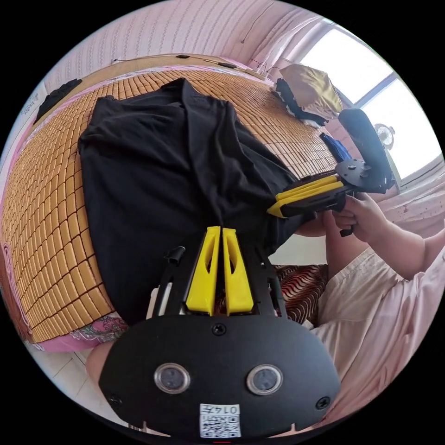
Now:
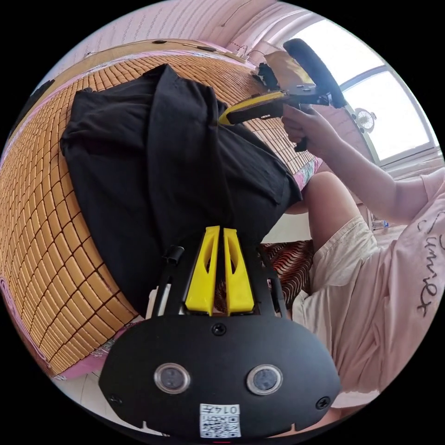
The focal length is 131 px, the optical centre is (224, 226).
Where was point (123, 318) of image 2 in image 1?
[101, 309]
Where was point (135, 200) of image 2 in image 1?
[132, 201]
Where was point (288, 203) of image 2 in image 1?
[301, 221]
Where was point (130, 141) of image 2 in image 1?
[138, 147]
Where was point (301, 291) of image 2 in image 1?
[306, 321]
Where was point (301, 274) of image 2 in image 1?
[308, 303]
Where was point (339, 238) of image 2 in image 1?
[358, 265]
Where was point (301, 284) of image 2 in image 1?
[306, 314]
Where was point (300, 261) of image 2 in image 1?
[310, 287]
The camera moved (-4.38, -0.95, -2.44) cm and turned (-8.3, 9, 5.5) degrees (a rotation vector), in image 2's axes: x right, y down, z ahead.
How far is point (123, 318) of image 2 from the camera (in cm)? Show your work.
Same point in image 1: (101, 309)
Lens distortion: too large to triangulate
Estimated depth ≈ 13.9 cm
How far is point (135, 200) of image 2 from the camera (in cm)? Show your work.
Same point in image 1: (132, 201)
Lens distortion: too large to triangulate
Estimated depth ≈ 17.8 cm
